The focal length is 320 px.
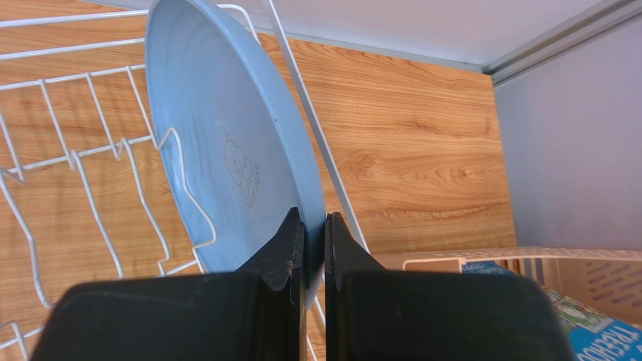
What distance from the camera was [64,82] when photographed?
26.5cm

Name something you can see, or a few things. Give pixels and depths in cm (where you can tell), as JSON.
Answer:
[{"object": "blue plate", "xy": [226, 135], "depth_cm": 17.9}, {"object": "rack", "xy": [301, 98]}]

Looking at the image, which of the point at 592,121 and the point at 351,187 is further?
the point at 592,121

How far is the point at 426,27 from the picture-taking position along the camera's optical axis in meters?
0.392

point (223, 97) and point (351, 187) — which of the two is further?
point (351, 187)

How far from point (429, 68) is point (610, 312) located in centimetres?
37.8

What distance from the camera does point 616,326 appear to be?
278mm

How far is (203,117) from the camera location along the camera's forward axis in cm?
19.3

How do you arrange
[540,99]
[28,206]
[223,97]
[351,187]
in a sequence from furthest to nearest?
[540,99], [351,187], [28,206], [223,97]

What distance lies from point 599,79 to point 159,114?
0.496 meters

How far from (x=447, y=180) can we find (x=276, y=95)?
1.171 feet

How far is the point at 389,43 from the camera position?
0.416m

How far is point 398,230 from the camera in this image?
1.228 feet

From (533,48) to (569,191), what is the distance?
8.01 inches

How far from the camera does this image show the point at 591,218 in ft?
1.352

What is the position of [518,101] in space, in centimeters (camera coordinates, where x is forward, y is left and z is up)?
(48.6, -30.5, 11.8)

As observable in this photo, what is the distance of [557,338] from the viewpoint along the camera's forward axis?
0.100 ft

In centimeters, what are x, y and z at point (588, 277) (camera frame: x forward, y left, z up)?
(41.2, -35.0, -12.6)
